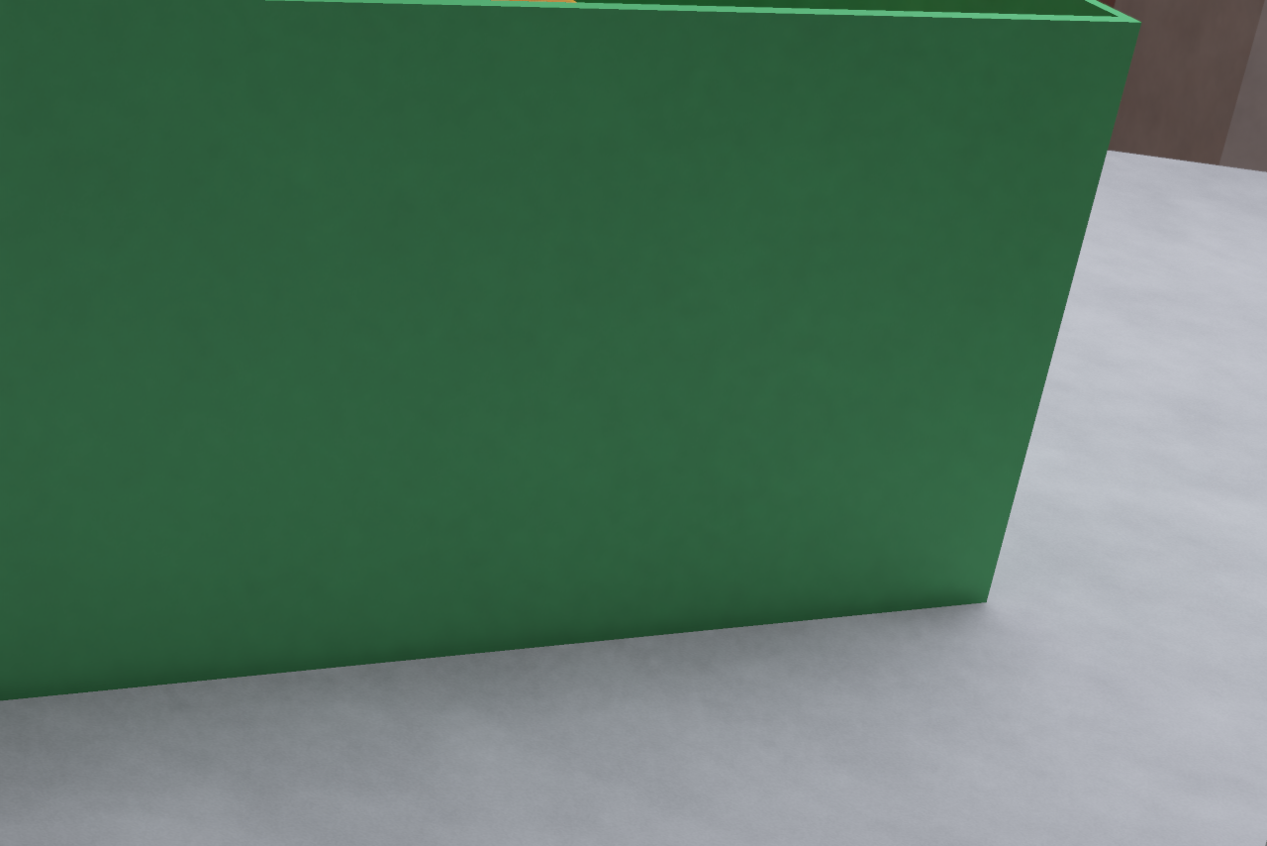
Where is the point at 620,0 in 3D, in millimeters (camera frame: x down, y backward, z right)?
(-130, -1210, -4)

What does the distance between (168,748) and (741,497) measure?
0.622 ft

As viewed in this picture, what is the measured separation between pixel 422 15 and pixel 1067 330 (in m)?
0.50

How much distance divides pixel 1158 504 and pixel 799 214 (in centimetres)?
25.4

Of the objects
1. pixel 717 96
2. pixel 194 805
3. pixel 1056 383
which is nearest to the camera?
pixel 194 805

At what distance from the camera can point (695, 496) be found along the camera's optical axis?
101.5 cm

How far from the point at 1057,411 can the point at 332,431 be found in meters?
0.40

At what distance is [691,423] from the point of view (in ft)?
3.29

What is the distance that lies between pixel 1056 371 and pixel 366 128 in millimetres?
455

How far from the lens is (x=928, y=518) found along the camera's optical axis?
107.1cm

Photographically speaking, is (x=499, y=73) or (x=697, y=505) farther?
(x=697, y=505)

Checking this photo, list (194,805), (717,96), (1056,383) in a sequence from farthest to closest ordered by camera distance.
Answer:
(1056,383), (717,96), (194,805)

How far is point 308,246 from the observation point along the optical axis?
0.91 metres

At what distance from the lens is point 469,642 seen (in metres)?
0.99

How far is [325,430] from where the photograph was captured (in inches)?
36.71

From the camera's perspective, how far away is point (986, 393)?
1.06 meters

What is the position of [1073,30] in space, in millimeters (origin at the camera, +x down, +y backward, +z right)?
(-102, -1028, 115)

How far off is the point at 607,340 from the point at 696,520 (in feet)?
0.22

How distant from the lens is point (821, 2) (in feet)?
3.73

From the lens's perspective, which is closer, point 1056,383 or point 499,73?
point 499,73

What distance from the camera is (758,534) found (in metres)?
1.03

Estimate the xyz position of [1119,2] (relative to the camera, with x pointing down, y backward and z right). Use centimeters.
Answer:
(-45.5, -426.2, 52.5)
